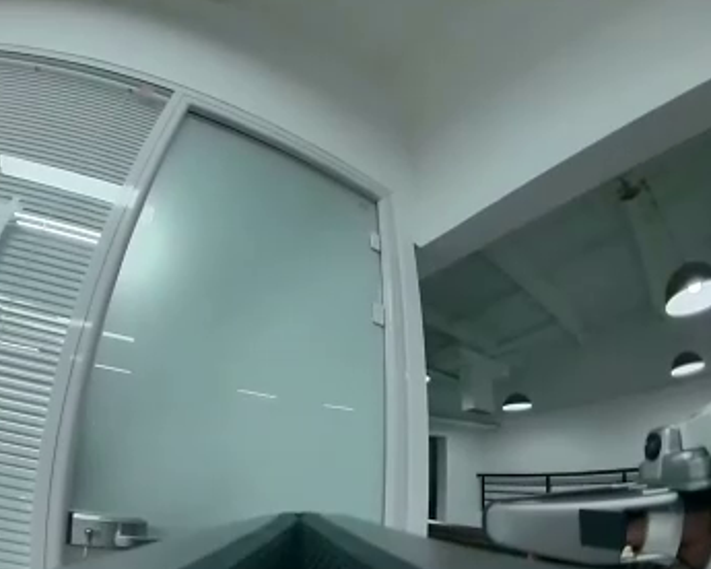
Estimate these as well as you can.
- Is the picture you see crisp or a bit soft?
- A bit soft
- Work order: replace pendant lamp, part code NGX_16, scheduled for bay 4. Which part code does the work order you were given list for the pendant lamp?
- The part code listed is NGX_16.
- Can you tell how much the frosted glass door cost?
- No, I can't tell its price
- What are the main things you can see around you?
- A frosted glass door, blinds, hanging lamps, a railing and some grey equipment
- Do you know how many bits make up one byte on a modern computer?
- Eight bits
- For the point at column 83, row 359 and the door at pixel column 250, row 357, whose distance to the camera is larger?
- The door at pixel column 250, row 357.
